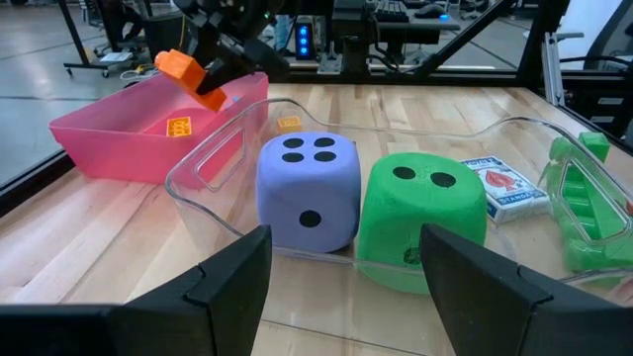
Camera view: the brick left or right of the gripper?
left
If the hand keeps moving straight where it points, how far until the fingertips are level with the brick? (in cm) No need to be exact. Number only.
31
